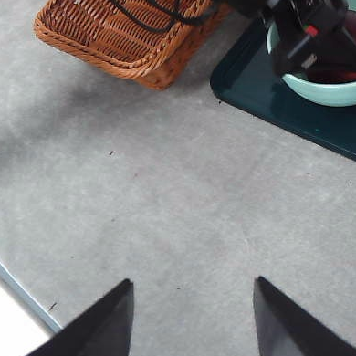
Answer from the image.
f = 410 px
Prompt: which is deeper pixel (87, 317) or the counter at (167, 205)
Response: counter at (167, 205)

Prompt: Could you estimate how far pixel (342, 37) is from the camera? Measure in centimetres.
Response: 29.7

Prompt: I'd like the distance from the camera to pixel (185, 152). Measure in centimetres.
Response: 39.4

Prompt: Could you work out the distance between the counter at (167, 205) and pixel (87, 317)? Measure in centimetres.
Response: 27.7

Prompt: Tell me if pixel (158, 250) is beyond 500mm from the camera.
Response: no

